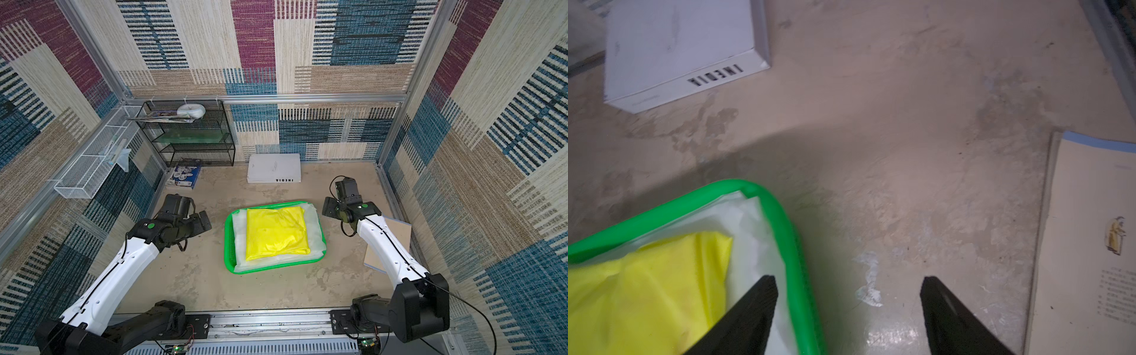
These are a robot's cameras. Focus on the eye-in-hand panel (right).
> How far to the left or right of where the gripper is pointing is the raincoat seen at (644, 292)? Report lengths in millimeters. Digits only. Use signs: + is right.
-171
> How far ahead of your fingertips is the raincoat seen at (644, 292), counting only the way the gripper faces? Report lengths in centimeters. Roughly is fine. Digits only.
4
